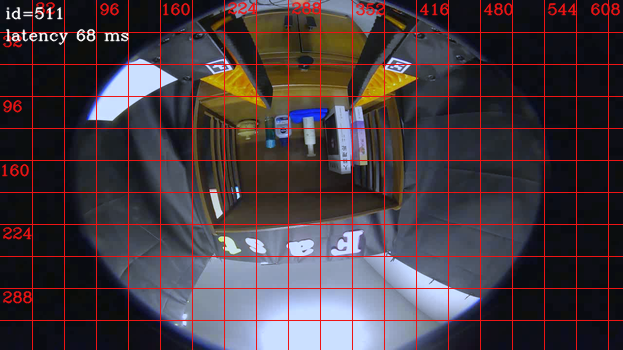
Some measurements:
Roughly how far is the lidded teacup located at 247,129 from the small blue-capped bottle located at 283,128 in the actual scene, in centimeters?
13.5 centimetres
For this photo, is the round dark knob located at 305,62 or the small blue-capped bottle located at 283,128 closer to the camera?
The round dark knob
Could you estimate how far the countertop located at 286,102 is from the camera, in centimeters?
43.1 centimetres
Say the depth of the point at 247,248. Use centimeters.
130.6 centimetres
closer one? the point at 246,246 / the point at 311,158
The point at 311,158
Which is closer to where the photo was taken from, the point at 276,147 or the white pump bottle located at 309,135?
The white pump bottle located at 309,135
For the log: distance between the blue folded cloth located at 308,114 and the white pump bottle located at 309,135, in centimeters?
9.5 centimetres
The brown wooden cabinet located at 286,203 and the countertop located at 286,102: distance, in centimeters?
38.5 centimetres
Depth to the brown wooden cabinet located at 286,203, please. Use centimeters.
54.5 centimetres
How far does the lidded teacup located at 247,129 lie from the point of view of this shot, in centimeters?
55.1 centimetres
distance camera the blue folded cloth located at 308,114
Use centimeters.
52.4 centimetres
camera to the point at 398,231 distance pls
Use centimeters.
109.2 centimetres
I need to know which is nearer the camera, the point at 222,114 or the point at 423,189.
The point at 222,114
